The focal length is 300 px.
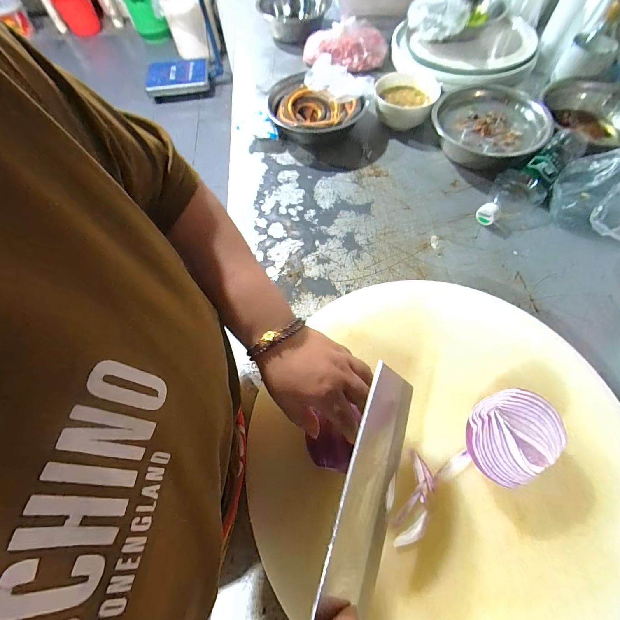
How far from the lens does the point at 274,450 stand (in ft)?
1.127

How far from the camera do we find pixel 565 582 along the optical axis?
28.0 centimetres

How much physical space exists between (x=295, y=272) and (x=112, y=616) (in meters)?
0.415

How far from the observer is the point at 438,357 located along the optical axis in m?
0.381

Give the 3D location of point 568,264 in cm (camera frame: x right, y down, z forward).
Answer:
(41.2, -7.3, 48.5)

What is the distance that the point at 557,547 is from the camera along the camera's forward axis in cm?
29.1

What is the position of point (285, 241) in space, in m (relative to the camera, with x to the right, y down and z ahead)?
(-0.042, -0.118, 0.522)

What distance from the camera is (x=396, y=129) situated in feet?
2.042

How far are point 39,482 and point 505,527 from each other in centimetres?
38.0

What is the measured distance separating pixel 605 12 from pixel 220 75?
220.6 centimetres

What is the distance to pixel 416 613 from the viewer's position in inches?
10.82

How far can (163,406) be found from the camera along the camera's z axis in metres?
0.167

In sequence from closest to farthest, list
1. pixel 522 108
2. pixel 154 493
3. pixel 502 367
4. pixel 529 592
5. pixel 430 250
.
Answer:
pixel 154 493 < pixel 529 592 < pixel 502 367 < pixel 430 250 < pixel 522 108

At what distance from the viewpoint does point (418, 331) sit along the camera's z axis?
0.392 metres

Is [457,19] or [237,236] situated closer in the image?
[237,236]

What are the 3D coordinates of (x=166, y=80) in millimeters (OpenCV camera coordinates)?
(-975, -1564, 2073)

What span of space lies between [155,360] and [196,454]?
2.48 inches

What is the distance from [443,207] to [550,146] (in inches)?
7.65

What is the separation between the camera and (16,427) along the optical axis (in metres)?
0.118

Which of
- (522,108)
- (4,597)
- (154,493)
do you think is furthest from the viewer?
(522,108)

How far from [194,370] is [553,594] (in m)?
0.377

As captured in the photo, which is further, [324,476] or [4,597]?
[324,476]
